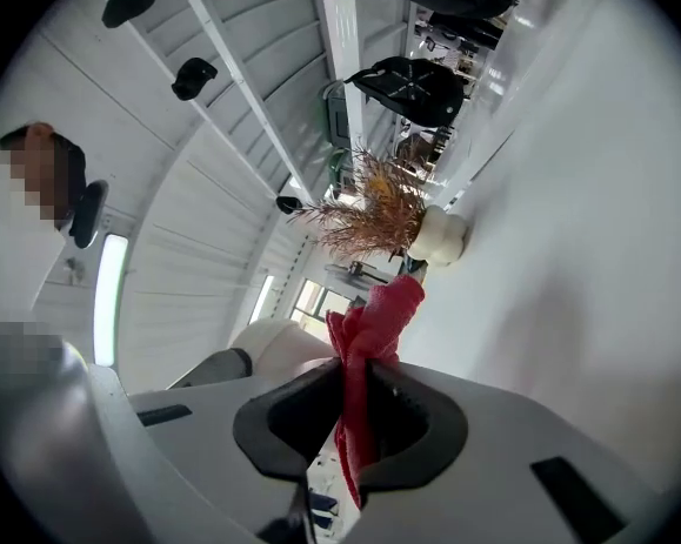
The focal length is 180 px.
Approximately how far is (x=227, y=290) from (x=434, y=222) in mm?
3304

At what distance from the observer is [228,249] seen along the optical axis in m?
2.517

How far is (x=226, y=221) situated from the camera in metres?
2.263

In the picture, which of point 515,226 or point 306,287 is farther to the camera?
point 306,287

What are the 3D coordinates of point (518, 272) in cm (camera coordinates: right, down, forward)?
(16.3, 0.0, 11.9)

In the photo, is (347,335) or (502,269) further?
(502,269)

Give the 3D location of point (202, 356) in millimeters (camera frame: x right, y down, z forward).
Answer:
(-2451, 1474, 2561)

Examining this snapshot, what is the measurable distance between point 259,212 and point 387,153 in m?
2.421

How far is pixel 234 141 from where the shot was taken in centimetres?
89.0

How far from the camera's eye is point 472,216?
254mm

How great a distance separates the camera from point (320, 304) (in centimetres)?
480.7

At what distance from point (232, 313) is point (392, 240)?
342.9cm

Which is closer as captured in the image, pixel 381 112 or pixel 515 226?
pixel 515 226

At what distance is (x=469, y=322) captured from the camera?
0.168m

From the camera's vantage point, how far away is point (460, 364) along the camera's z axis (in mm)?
151

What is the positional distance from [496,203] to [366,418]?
0.287m

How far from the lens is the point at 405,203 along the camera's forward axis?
243 mm

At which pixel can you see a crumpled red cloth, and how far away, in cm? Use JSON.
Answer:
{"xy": [369, 333], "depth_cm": 10.2}
